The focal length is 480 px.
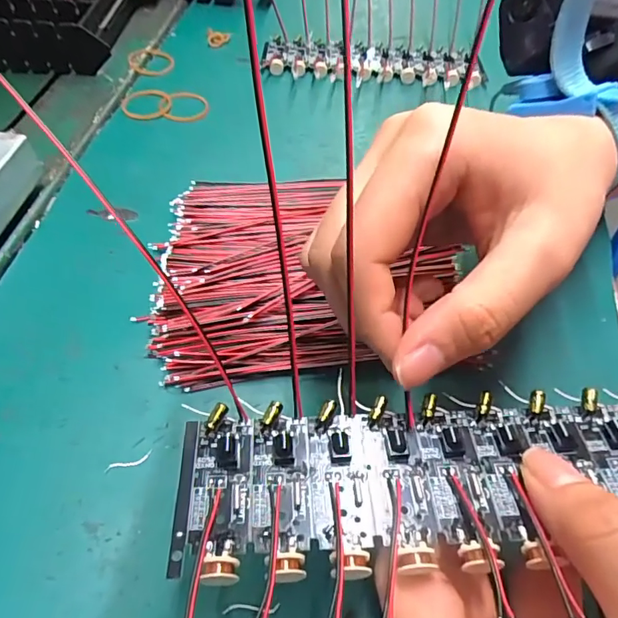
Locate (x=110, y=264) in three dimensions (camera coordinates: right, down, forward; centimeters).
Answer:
(-9.8, -2.2, 23.7)

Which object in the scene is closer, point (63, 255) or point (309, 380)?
point (309, 380)

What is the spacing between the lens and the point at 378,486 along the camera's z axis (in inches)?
5.08

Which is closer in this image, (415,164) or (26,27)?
(415,164)

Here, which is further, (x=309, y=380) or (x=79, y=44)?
(x=79, y=44)

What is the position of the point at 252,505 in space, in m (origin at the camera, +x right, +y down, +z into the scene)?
(-0.015, 0.051, 0.124)

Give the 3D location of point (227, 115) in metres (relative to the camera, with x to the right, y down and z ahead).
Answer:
(-0.054, -0.128, 0.318)

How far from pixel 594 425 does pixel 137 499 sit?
15.2cm

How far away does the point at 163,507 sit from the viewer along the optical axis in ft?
0.562

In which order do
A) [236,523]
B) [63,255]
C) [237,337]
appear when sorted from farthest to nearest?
[63,255] → [237,337] → [236,523]

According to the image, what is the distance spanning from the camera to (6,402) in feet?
0.624

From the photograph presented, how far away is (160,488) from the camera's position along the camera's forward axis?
6.88 inches

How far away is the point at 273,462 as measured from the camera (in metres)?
0.133

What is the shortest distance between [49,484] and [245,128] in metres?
0.232

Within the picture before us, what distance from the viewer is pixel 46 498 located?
0.557ft

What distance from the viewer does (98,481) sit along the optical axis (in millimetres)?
174

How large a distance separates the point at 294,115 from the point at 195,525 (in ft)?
0.905

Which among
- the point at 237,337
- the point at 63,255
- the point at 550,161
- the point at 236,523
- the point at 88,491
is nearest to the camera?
the point at 236,523

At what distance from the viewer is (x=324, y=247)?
0.150 meters

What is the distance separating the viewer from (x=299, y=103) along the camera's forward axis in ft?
1.097

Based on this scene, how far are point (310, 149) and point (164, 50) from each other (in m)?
0.158

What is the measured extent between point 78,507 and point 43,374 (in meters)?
0.060

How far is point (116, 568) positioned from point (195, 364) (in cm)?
7.6
